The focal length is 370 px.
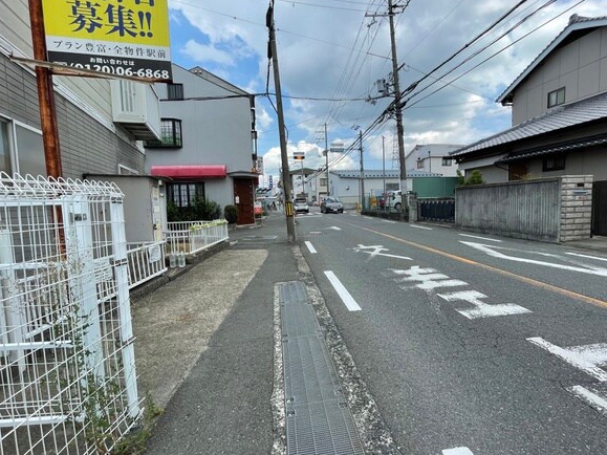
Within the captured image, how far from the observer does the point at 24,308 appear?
2.46m

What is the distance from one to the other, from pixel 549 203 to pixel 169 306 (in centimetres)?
1117

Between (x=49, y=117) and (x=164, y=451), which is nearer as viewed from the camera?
(x=164, y=451)

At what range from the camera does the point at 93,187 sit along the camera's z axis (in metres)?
2.65

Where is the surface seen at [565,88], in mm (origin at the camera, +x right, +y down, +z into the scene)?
(12707, -6716, 17481)

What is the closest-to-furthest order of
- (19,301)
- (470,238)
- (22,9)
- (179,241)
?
(19,301) < (22,9) < (179,241) < (470,238)

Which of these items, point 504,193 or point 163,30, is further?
point 504,193

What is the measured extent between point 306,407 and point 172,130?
2215cm

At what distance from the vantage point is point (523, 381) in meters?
3.00

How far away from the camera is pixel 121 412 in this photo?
2.70 metres

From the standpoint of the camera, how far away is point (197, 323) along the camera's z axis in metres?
5.00

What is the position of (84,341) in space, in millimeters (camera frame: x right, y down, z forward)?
(-1378, 720, 2403)

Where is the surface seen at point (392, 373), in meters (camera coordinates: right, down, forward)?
(0.81, 1.32, 3.31)

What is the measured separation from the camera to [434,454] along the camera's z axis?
7.36 feet

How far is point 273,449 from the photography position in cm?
241

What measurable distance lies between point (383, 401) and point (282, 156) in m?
11.5

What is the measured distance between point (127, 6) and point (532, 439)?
5411 mm

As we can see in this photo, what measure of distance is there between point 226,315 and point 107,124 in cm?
736

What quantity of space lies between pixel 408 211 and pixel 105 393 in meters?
22.2

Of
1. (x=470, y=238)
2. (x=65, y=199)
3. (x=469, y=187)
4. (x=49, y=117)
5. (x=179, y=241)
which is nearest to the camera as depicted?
(x=65, y=199)

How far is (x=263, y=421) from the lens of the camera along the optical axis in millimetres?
2716

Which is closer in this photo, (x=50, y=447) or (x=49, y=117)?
(x=50, y=447)

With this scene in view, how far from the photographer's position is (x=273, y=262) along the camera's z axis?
966cm
